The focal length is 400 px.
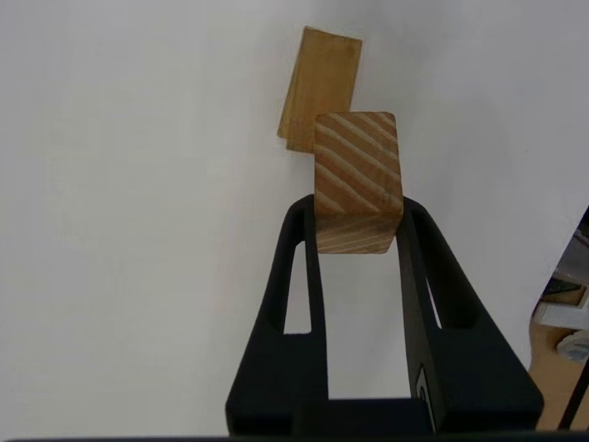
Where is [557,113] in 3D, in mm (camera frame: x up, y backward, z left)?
(71, -243, -172)

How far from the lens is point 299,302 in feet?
0.965

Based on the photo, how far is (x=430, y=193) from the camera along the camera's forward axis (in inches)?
10.40

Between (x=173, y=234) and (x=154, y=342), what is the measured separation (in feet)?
0.303

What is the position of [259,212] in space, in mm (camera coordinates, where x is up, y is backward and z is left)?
(6, -270, 23)

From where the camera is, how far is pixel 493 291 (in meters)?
0.290

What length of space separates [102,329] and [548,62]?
35.8 centimetres

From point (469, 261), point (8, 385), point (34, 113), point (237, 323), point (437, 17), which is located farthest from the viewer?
point (8, 385)

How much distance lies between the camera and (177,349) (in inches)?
12.27

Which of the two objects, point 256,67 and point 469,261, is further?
point 469,261

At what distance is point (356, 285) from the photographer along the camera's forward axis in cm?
28.9

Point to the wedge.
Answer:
[356, 178]

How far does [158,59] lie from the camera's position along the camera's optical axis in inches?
9.40

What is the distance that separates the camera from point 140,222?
27.5cm

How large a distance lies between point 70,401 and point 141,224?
6.72 inches

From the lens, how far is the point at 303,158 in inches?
10.12

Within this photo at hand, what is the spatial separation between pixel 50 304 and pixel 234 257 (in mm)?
139

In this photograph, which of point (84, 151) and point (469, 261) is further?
point (469, 261)
